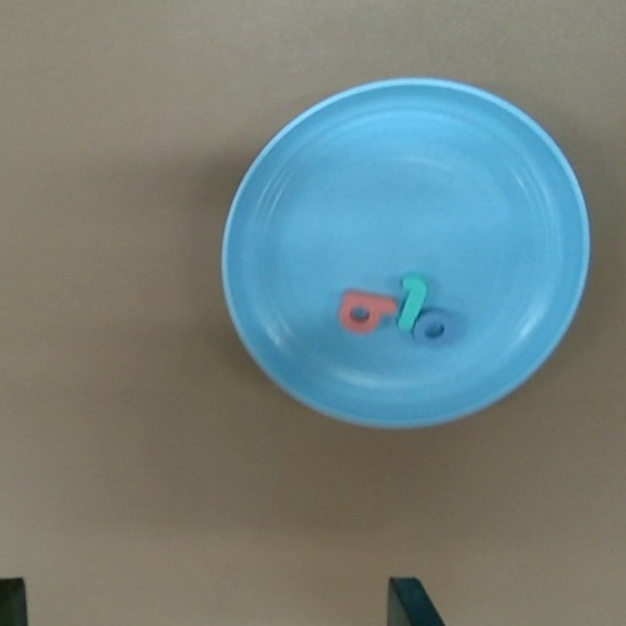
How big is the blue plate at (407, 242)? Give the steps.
Real span ≈ 19.5 cm
Edge pixels: (223, 252), (588, 252)
Span in pixels = 588 − 223 = 365 px
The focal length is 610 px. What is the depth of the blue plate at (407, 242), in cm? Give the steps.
Distance = focal length × real span ÷ span in pixels = 610 × 19.5 ÷ 365 = 32.6 cm
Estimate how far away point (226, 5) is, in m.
0.318
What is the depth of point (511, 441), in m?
0.398
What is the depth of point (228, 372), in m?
0.407
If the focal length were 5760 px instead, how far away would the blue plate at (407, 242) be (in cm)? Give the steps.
Distance = focal length × real span ÷ span in pixels = 5760 × 19.5 ÷ 365 = 307.7 cm
